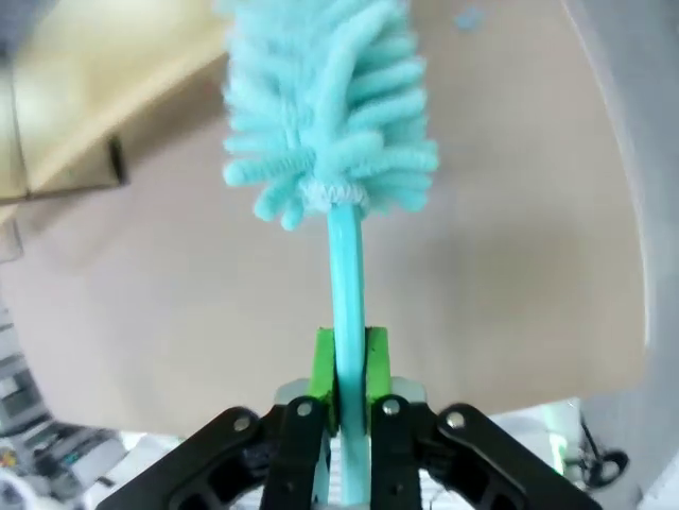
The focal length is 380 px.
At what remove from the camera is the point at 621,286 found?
0.32m

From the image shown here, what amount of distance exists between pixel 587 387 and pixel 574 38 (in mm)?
373

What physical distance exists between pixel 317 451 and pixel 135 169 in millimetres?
492

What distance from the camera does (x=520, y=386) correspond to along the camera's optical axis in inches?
14.92

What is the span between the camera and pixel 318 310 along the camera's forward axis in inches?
16.83

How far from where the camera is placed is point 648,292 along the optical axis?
0.31 metres

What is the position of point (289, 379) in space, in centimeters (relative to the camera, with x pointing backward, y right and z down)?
(-46.3, -6.2, 14.9)

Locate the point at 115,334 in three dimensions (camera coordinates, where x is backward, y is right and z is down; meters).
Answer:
(-0.551, -0.368, 0.121)

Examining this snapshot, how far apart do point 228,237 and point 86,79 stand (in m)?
0.24

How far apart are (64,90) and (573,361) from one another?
59.6cm

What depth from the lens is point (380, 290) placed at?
40.1 cm

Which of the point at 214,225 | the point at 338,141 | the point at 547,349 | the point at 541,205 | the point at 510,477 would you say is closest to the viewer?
the point at 510,477

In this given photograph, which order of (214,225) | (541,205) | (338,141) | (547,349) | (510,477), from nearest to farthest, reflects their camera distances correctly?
1. (510,477)
2. (338,141)
3. (541,205)
4. (547,349)
5. (214,225)

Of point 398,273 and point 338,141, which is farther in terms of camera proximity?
point 398,273

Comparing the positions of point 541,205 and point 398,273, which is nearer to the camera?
point 541,205

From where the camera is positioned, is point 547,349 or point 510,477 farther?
point 547,349

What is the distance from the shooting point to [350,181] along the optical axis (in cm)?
11.0

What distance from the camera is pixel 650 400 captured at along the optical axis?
1098 mm

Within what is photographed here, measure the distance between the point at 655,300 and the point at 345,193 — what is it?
1.47 m

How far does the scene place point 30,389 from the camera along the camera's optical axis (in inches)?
72.25

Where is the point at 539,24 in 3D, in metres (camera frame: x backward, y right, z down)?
(-0.287, 0.197, -0.230)

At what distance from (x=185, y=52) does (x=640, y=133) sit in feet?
4.44

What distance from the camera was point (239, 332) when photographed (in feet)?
1.54
